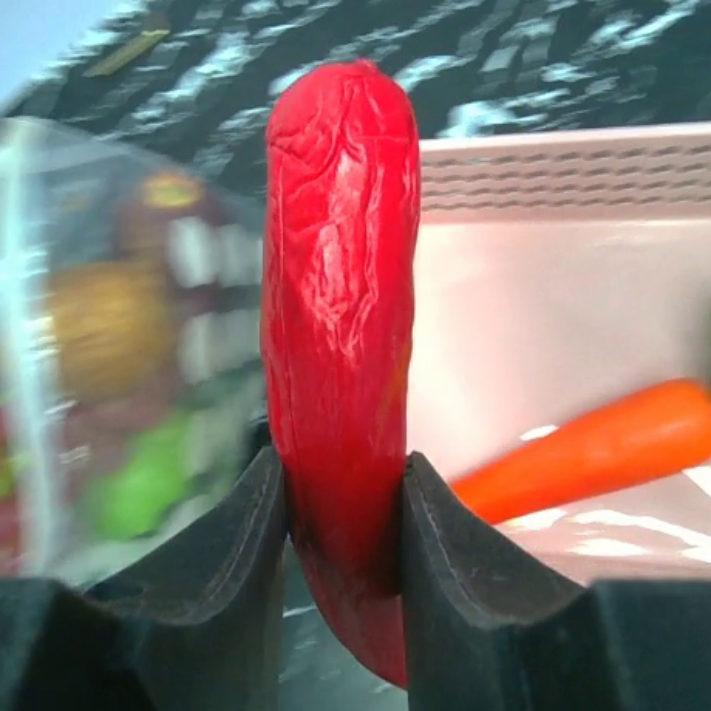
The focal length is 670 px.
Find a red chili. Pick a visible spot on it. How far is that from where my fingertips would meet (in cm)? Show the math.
Where the fingertips would meet: pixel (346, 463), depth ≈ 14.9 cm
Red chili: pixel (340, 295), depth ≈ 11.2 cm
Ahead = object depth − fingertip depth = 11.2 − 14.9 = -3.7 cm
Right of the fingertips ≈ 0.0 cm
Down from the fingertips ≈ -3.3 cm
Distance = √(ahead² + right² + down²) = √((-3.7)² + 0.0² + (-3.3)²) = 5.0 cm
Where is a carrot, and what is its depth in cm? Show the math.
Position in the image: (598, 449)
Edges: (578, 417), (605, 493)
Size in the image = √((605 − 578)² + (493 − 417)²) = 81 px
True size ≈ 3.9 cm
Depth = focal length × true size / size in the image = 670 × 3.9 / 81 = 32.3 cm
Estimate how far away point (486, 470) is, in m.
0.347
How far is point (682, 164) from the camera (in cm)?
31.2
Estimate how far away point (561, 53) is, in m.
0.411
